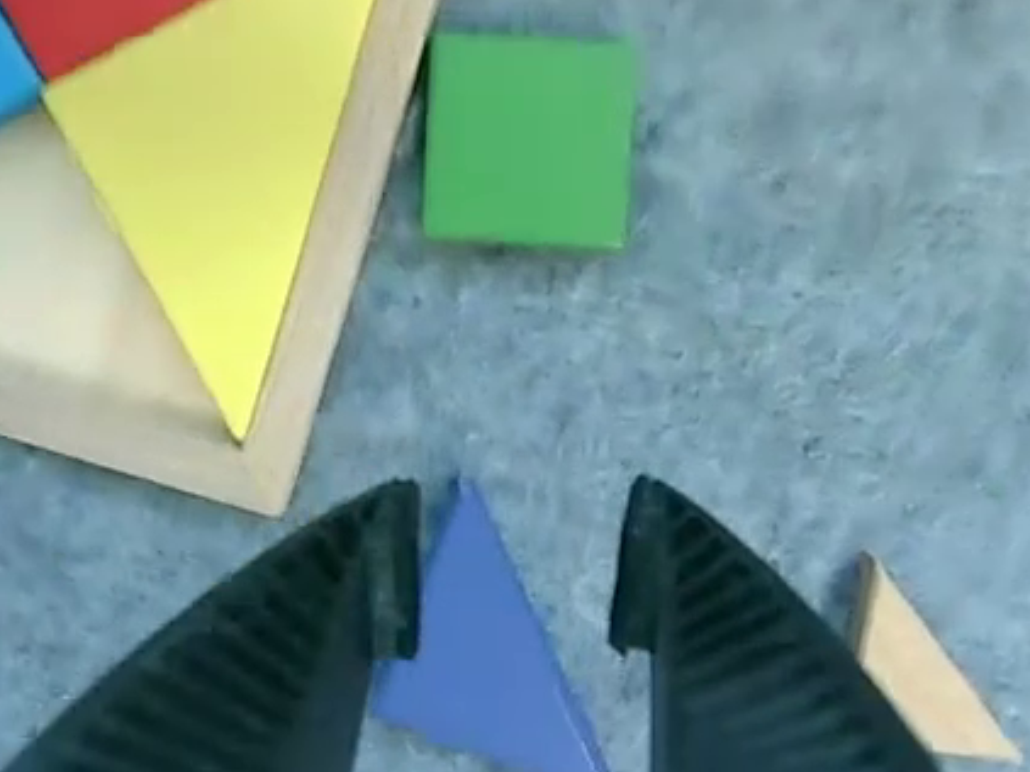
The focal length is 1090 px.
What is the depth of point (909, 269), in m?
0.203
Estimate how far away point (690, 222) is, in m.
0.201
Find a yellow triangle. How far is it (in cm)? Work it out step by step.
Position in the image: (198, 127)
Edge pixels: (47, 92), (320, 172)
Apparent span = sqrt((320 - 47)^2 + (172 - 92)^2) = 284 px
True span ≈ 4.7 cm
Distance from the camera = focal length * true span / apparent span = 1090 * 4.7 / 284 = 18.0 cm
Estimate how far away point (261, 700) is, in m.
0.090
